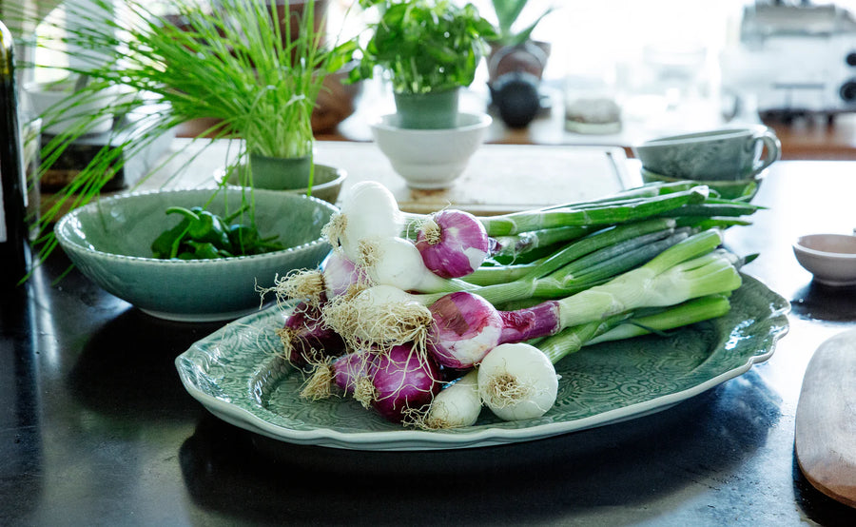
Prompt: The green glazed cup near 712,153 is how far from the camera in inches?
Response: 47.4

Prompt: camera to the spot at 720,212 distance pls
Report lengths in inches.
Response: 39.9

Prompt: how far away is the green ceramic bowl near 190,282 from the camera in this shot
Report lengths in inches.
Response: 38.4

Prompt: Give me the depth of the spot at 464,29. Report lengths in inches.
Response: 54.1

